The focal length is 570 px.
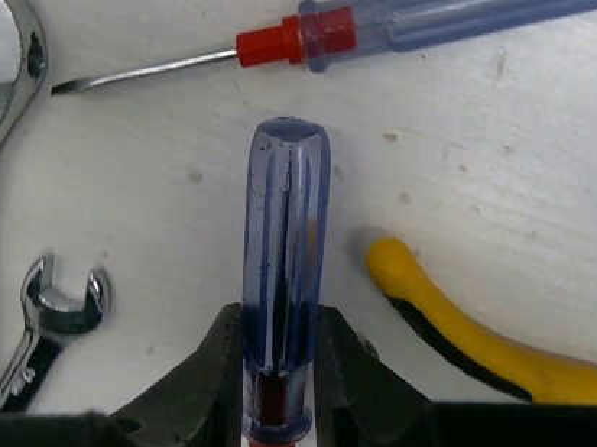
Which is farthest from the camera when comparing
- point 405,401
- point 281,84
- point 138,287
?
point 138,287

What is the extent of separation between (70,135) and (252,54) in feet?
0.178

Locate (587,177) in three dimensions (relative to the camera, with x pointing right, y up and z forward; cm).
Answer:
(7.0, 1.1, 13.8)

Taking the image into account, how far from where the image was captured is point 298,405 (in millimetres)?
142

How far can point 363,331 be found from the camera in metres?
0.157

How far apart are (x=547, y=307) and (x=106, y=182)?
0.121m

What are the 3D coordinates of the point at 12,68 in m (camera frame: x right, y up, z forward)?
(-0.067, 0.036, 0.131)

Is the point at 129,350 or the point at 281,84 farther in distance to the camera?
the point at 129,350

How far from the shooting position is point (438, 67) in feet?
0.436

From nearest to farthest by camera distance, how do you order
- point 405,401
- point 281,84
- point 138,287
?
point 405,401
point 281,84
point 138,287

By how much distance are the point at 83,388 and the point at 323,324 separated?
8.7cm

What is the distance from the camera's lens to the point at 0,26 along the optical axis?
12.9 centimetres

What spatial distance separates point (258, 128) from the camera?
129mm

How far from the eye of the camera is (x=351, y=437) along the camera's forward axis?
0.069 m

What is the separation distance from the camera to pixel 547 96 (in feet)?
0.436

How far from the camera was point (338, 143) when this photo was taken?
14.0 cm

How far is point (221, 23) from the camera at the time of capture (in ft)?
0.437

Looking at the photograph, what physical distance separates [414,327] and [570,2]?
80mm

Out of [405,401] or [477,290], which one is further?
[477,290]

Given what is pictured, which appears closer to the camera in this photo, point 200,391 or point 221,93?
point 200,391

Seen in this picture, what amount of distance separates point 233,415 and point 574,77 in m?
0.105

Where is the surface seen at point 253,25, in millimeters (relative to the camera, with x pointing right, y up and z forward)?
(-10, 46, 133)

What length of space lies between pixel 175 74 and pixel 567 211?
10.2 cm
